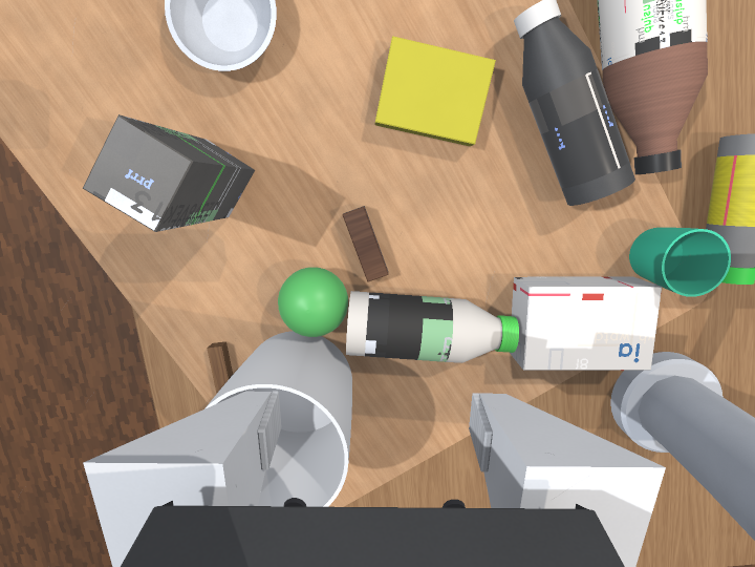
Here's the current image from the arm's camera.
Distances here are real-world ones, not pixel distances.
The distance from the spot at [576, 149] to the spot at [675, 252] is 0.144 metres.
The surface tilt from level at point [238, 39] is 0 degrees.
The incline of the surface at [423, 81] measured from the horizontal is 0 degrees.
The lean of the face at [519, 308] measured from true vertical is 0 degrees.
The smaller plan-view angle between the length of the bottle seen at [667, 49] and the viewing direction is 10 degrees.
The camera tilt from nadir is 12 degrees.
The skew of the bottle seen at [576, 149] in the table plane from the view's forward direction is 25 degrees.
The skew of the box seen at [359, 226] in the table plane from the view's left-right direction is 70 degrees.
